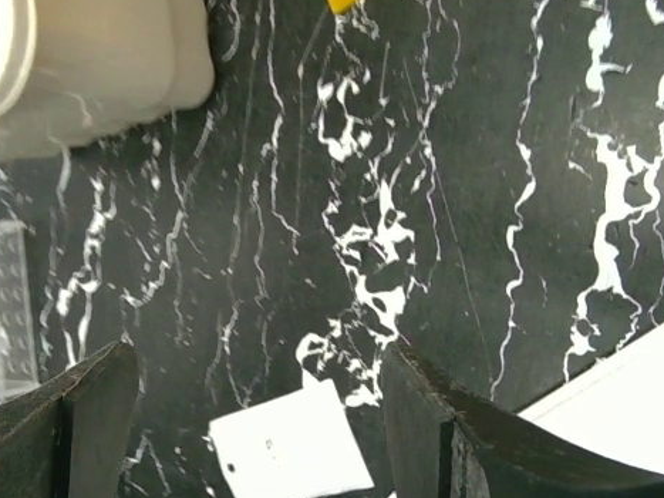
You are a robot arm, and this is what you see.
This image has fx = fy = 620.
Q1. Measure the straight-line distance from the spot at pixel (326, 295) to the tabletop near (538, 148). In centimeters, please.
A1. ~12.5 cm.

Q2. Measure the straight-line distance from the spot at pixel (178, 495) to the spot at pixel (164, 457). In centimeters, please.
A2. ~2.6 cm.

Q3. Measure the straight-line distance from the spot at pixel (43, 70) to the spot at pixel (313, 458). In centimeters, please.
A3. ~23.3 cm.

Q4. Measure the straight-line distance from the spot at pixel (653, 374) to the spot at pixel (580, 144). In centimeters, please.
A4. ~9.5 cm.

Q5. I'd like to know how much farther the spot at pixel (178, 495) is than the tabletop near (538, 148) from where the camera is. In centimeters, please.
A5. ~11.9 cm.

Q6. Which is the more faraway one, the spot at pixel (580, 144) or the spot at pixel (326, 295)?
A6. The spot at pixel (326, 295).

